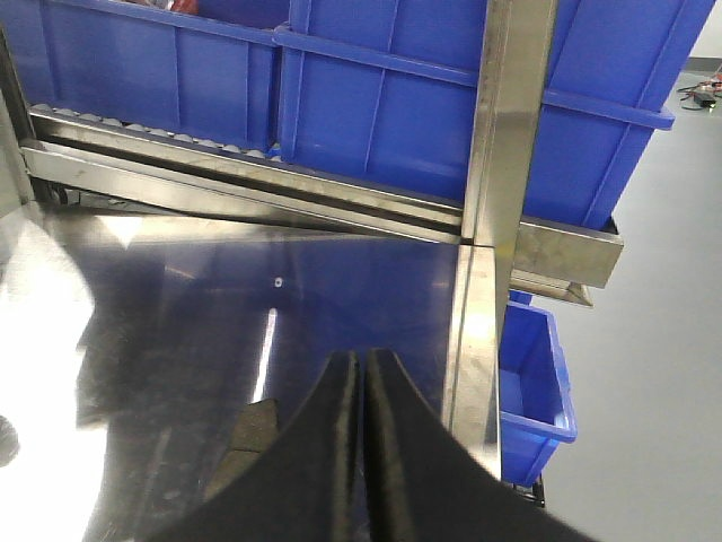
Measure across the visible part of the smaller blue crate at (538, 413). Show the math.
Physical size ~ 37.0 cm
Opposite edges: (535, 309), (540, 474)
Size in the image = sqrt((540 - 535)**2 + (474 - 309)**2) = 165 px
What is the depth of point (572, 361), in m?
1.531
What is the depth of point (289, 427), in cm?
8.6
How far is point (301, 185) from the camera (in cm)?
71.7
